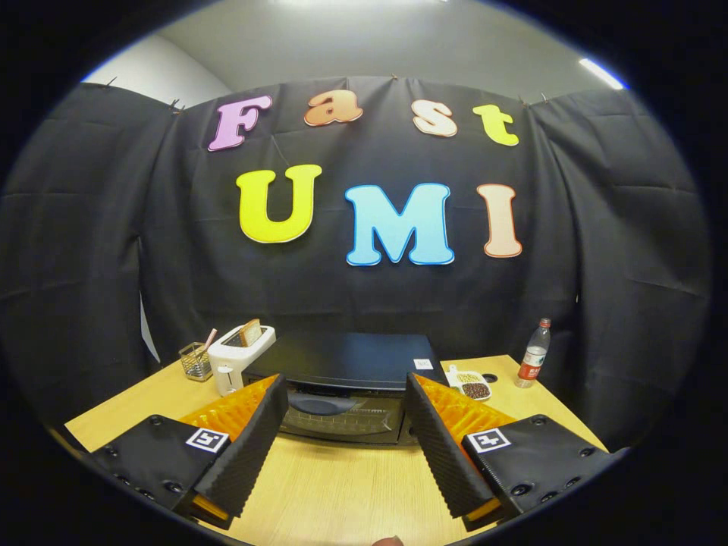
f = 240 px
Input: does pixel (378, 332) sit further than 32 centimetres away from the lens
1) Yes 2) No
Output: 1)
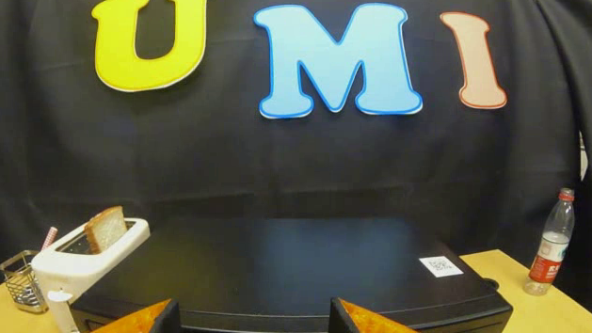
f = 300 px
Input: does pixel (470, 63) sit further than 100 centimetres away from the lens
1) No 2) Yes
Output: 1)
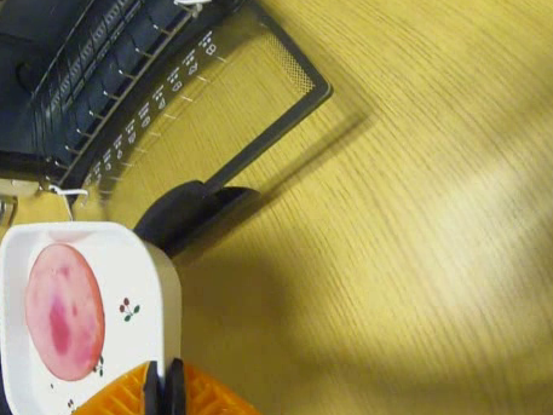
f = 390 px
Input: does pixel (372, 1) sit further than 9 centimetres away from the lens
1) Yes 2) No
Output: 1)
